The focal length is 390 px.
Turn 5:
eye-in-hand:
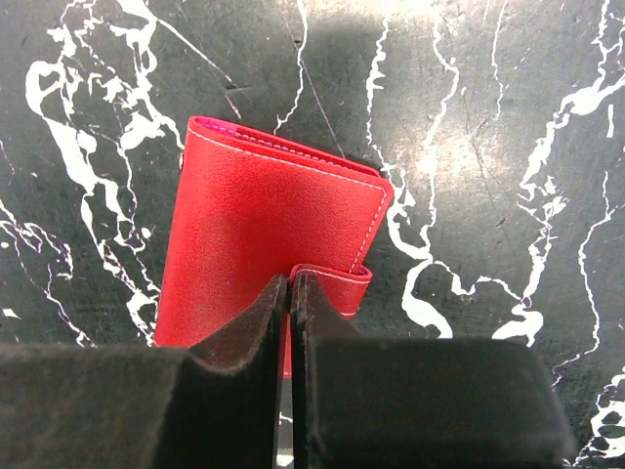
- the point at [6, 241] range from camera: 0.178 m.
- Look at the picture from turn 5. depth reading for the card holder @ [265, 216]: 0.138 m.
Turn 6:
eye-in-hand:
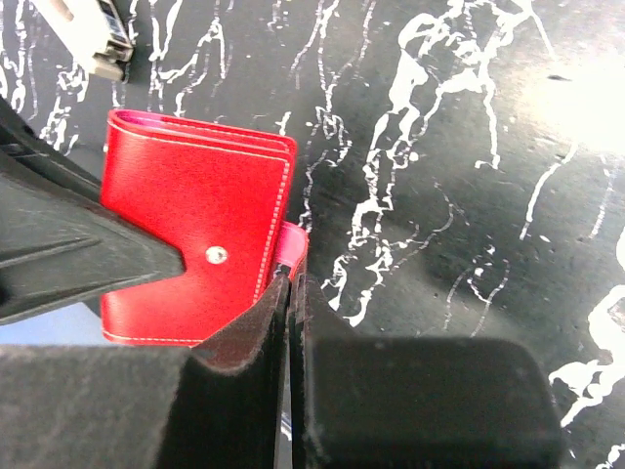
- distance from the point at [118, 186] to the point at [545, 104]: 0.197 m.
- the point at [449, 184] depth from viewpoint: 0.210 m.
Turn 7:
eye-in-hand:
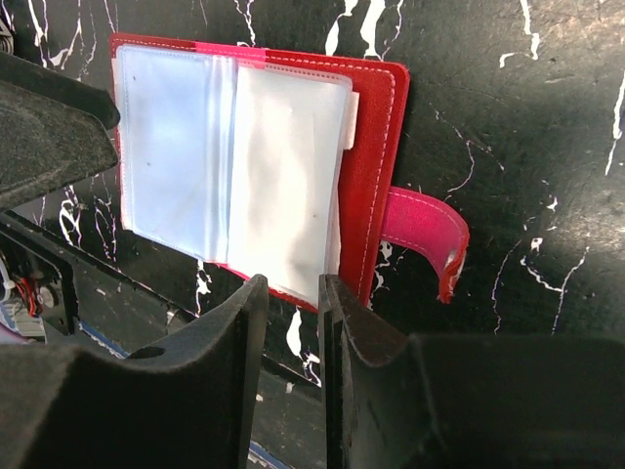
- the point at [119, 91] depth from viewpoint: 0.188 m.
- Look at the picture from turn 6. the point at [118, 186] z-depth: 0.154 m.
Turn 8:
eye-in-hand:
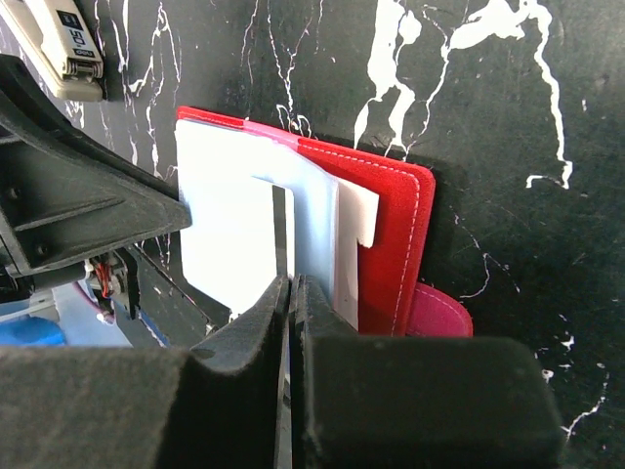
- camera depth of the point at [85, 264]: 0.377 m.
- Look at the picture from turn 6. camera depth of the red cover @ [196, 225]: 0.164 m.
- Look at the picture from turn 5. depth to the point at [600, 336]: 0.175 m.
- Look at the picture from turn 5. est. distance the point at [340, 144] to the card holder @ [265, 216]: 0.039 m.
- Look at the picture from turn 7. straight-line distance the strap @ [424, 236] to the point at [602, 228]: 0.052 m.
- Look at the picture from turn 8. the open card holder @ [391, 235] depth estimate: 0.131 m.
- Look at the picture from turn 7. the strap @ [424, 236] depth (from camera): 0.138 m.
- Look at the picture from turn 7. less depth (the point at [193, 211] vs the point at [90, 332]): The point at [193, 211].
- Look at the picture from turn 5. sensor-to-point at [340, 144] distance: 0.145 m.
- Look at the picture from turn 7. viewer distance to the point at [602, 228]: 0.113 m.
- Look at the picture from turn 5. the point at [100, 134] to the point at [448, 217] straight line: 0.142 m.
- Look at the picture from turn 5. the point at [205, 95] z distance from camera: 0.141 m.
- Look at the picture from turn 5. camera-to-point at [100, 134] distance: 0.151 m.
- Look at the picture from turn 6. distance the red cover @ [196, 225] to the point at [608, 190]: 0.187 m.
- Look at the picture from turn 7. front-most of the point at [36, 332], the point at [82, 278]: The point at [82, 278].
